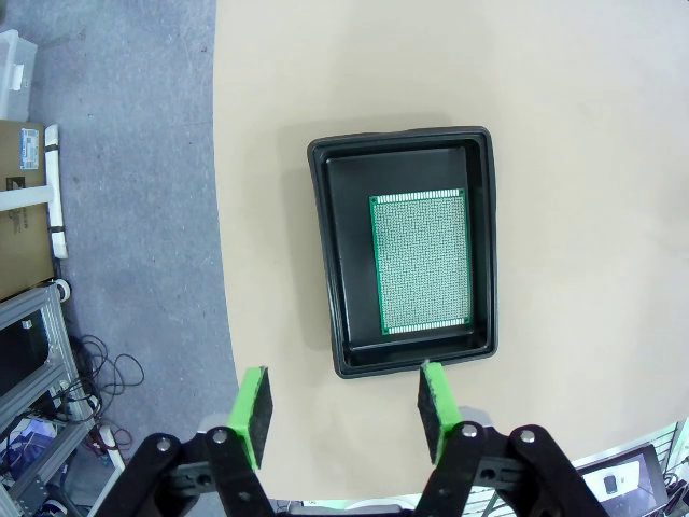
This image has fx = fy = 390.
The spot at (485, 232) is 0.026 m above the work surface.
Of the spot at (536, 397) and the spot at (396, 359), the spot at (396, 359) is higher.
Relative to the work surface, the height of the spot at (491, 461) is 0.234 m.
